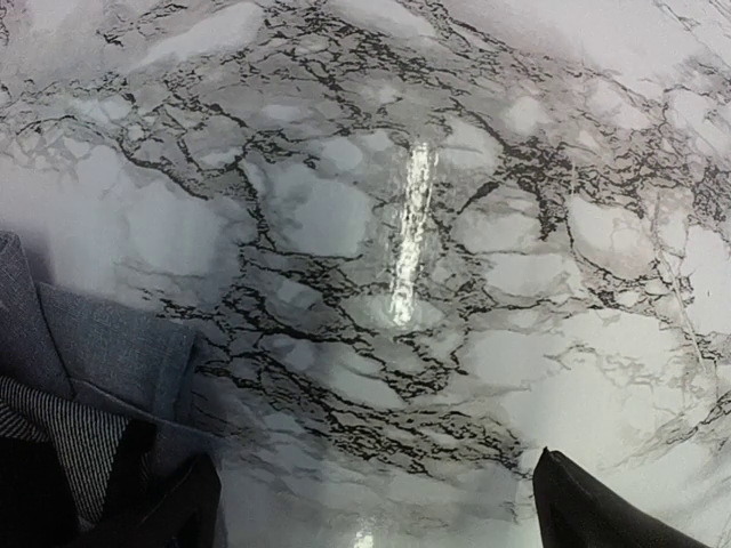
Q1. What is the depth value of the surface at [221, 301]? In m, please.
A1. 0.099 meters

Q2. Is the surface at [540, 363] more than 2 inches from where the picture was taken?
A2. yes

